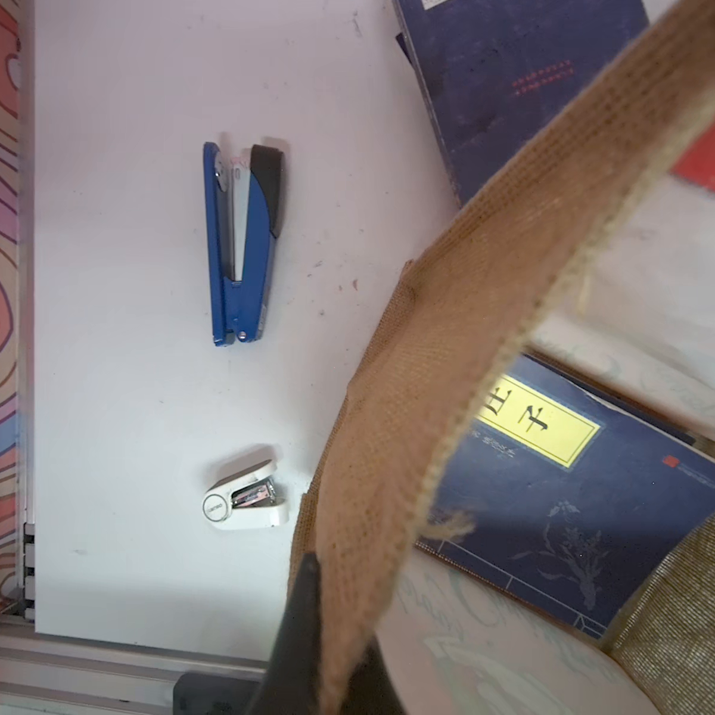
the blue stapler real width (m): 0.052
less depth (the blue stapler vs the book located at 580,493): book
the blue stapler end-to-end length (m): 0.130
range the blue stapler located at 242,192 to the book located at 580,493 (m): 0.312
